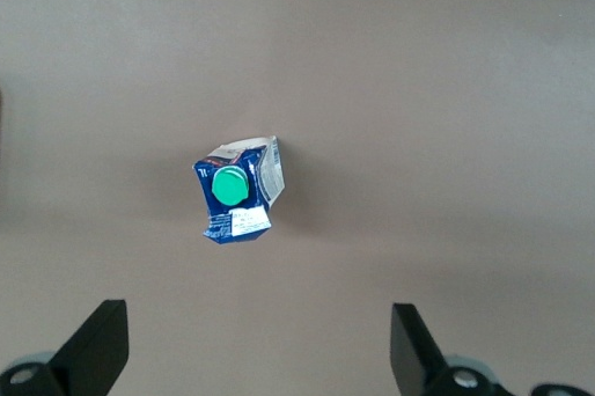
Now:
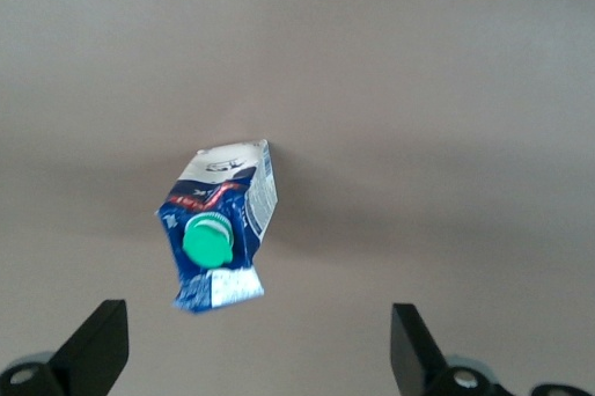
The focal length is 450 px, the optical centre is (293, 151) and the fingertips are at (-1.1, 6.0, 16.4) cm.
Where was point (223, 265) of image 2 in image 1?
[241, 204]
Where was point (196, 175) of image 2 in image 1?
[219, 154]
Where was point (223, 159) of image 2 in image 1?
[241, 146]
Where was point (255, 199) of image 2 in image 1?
[265, 176]
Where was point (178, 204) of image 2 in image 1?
[208, 162]
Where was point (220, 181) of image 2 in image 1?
[239, 153]
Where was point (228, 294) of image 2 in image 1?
[244, 227]
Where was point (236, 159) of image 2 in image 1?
[251, 145]
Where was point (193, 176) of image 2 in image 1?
[218, 155]
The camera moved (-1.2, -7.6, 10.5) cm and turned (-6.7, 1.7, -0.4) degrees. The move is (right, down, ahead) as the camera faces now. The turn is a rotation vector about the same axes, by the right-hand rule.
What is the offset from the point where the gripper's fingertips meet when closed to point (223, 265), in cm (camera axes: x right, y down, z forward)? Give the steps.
Same point in image 1: (241, 204)
Lens distortion: small
With the camera's turn undone = (241, 204) rotated by (6.7, -1.7, 0.4) degrees = (228, 151)
Parallax in y = 151 − 265 = -114 px
Pixels from centre = 151 − 151 = 0 px
Depth = (focal length × move down − pixels from centre × move ahead) ÷ parallax = (450 × (-7.6) − 0 × 10.5) ÷ (-114) = (-3420 − 0) ÷ (-114) = -3420 ÷ (-114) = 30.0 cm
Right of the camera = (x − centre x) × depth ÷ focal length = (223 − 293) × 30.0 ÷ 450 = -4.7 cm
Down from the camera = (y − centre y) × depth ÷ focal length = (265 − 151) × 30.0 ÷ 450 = 7.6 cm
Offset = (right, down, depth) − fingertips = (-4.7, 7.6, 30.0) − (-1.1, 6.0, 16.4) = (-3.6, 1.6, 13.6) cm
Between the fingers? no
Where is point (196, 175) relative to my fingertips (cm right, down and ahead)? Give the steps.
Same point in image 1: (219, 154)
Lens distortion: small
With the camera's turn undone = (219, 154) rotated by (6.7, -1.7, 0.4) degrees = (205, 100)
Parallax in y = 100 − 175 = -75 px
Pixels from centre = 100 − 151 = -51 px
Depth = (focal length × move down − pixels from centre × move ahead) ÷ parallax = (450 × (-7.6) − (-51) × 10.5) ÷ (-75) = (-3420 − (-535.5)) ÷ (-75) = -2884.5 ÷ (-75) = 38.5 cm
Right of the camera = (x − centre x) × depth ÷ focal length = (196 − 293) × 38.5 ÷ 450 = -8.3 cm
Down from the camera = (y − centre y) × depth ÷ focal length = (175 − 151) × 38.5 ÷ 450 = 2.1 cm
Offset = (right, down, depth) − fingertips = (-8.3, 2.1, 38.5) − (-1.1, 6.0, 16.4) = (-7.2, -3.9, 22.1) cm
Between the fingers? no
